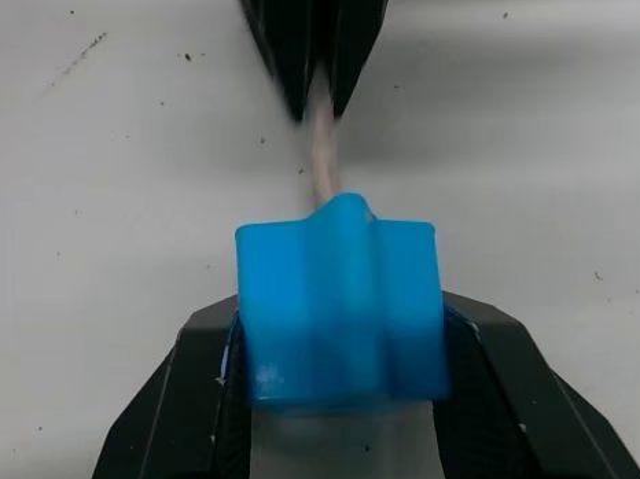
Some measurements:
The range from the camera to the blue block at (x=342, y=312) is 76 mm.
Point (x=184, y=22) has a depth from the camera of 127 mm.
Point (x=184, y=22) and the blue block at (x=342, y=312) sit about 87 mm from each other.
